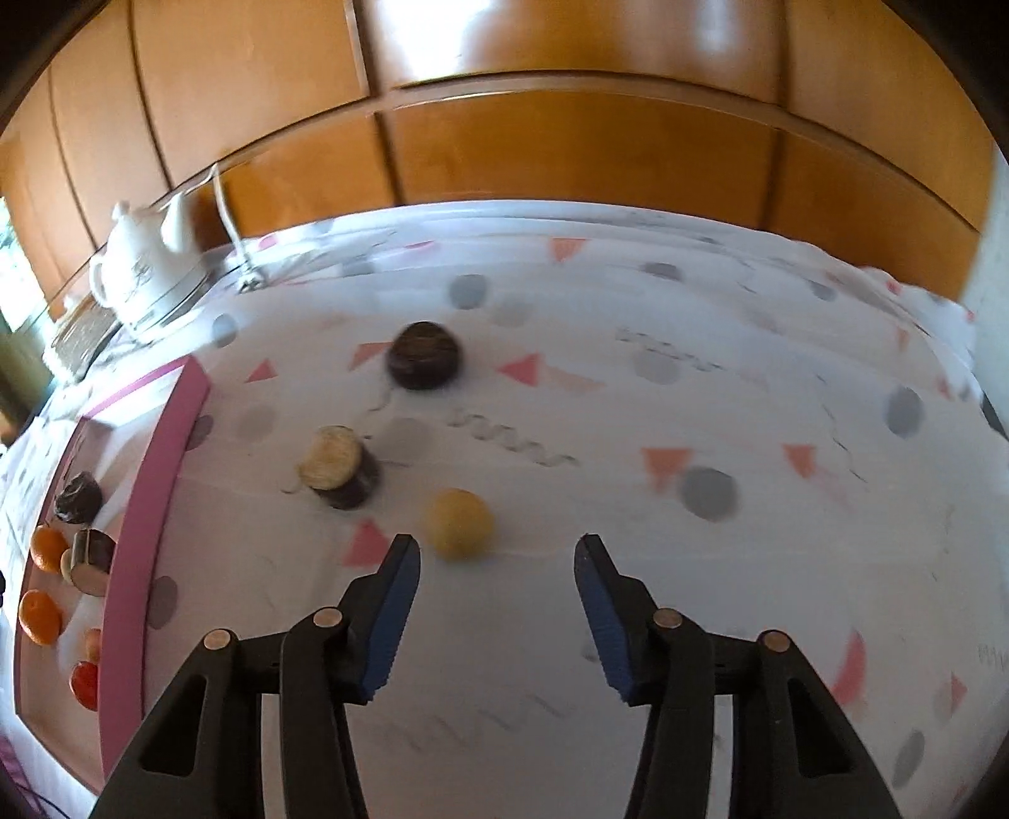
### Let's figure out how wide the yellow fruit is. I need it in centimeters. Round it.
Probably around 3 centimetres.

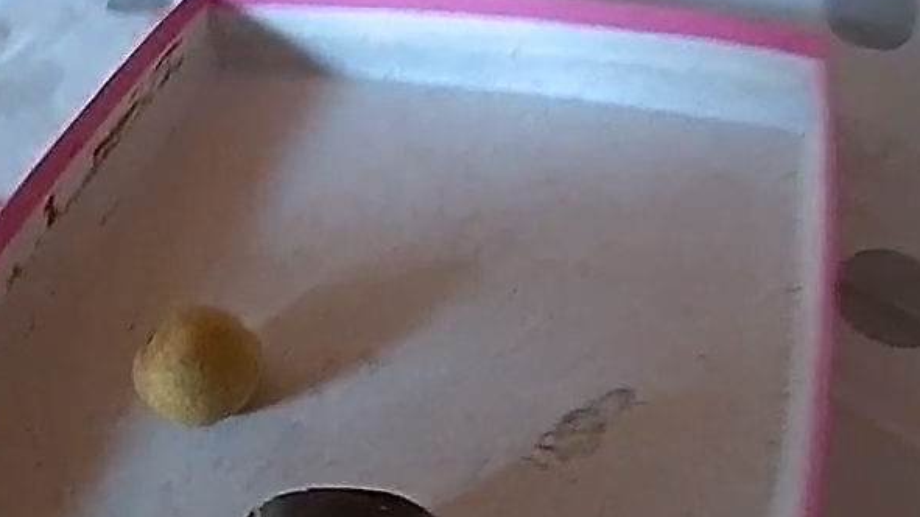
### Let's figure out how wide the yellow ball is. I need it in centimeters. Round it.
Probably around 3 centimetres.

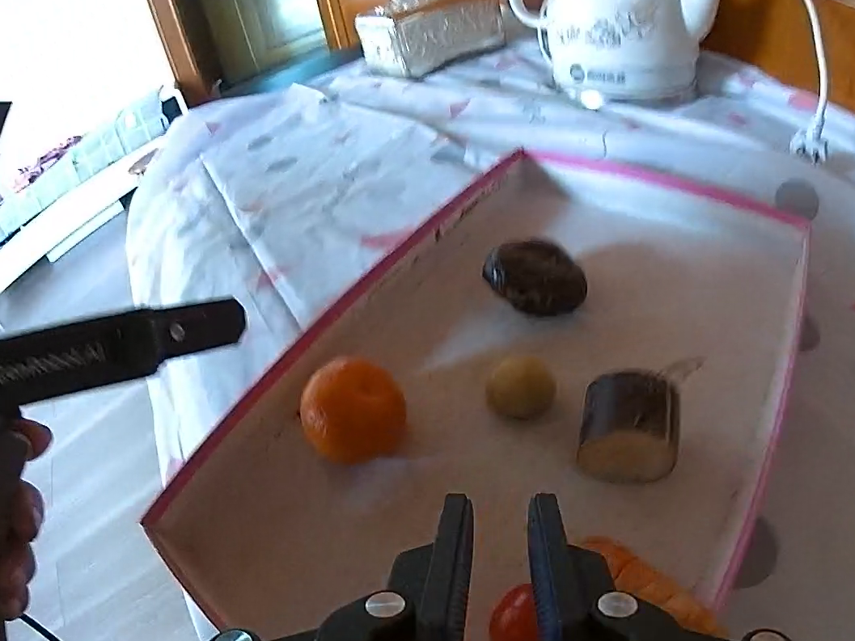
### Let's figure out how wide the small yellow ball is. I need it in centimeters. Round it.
Probably around 3 centimetres.

